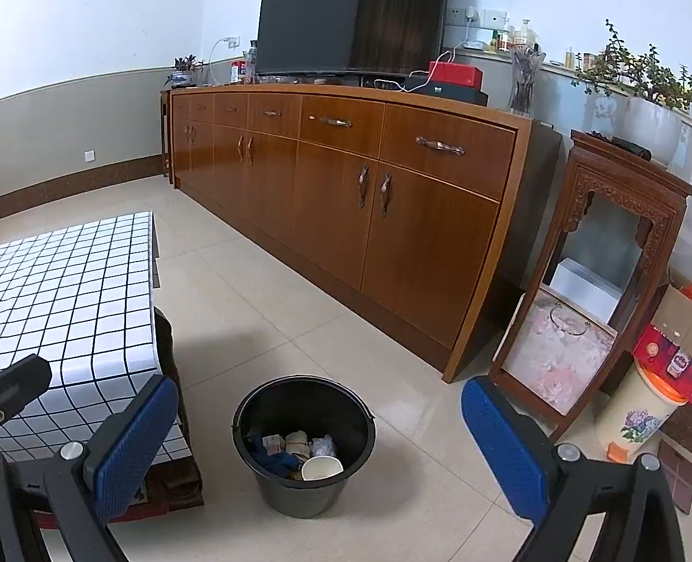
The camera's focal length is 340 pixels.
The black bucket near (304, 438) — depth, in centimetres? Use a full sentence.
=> The black bucket near (304, 438) appears at a camera distance of 68.9 cm.
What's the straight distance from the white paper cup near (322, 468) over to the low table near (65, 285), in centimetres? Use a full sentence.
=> The white paper cup near (322, 468) and the low table near (65, 285) are 57.2 cm apart.
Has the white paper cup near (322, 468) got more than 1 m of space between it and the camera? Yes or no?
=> No
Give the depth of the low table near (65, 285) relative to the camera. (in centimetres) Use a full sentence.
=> The low table near (65, 285) sits 43.9 cm from the camera.
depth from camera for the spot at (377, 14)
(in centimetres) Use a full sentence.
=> The range from the camera to the spot at (377, 14) is 101.6 cm.
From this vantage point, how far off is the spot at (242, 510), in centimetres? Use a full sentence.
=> The range from the camera to the spot at (242, 510) is 58.3 cm.
